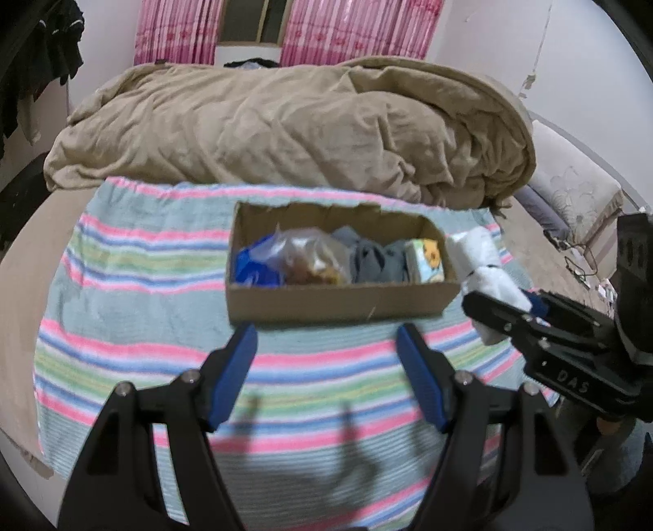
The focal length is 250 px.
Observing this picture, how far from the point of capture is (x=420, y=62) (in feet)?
1.207

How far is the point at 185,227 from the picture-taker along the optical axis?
307 mm

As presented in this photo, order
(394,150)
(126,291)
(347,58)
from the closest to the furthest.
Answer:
1. (126,291)
2. (394,150)
3. (347,58)

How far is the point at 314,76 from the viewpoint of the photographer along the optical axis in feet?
1.620

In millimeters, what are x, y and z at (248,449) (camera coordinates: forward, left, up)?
(152, 60, -146)

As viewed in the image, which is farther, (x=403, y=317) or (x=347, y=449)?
(x=403, y=317)

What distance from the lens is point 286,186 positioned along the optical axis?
397mm

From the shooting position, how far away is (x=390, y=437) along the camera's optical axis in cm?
18.1

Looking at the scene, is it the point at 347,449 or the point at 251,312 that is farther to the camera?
the point at 251,312

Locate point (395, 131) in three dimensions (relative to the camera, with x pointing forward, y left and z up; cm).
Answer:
(41.3, -13.5, 25.1)

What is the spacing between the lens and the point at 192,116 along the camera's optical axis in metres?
0.367

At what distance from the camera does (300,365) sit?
218mm

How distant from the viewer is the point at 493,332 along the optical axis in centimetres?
13.3

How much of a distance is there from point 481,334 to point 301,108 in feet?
1.437

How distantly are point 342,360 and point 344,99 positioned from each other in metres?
0.445

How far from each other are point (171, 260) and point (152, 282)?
0.126 feet

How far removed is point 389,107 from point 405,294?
1.247ft

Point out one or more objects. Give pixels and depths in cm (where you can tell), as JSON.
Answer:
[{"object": "striped towel", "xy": [143, 262], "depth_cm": 26.2}, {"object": "yellow cartoon", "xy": [430, 258], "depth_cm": 27.9}, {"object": "roll", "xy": [486, 260], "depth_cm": 15.2}, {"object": "rumpled tan blanket", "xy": [286, 127], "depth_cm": 38.7}, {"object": "cardboard box", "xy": [339, 300], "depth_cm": 22.4}, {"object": "clear plastic bag", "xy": [310, 253]}]
